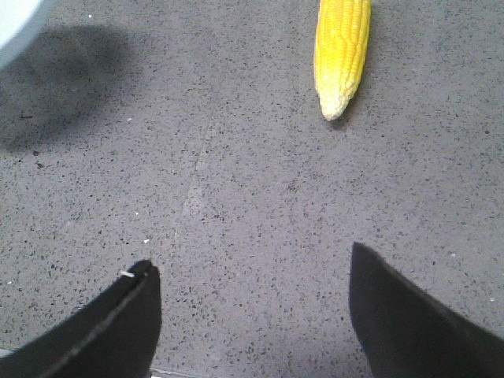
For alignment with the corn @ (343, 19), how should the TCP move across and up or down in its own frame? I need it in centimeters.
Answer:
It's 8.1 centimeters right and 8.3 centimeters up.
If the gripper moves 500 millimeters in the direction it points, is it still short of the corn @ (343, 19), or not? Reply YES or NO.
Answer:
NO
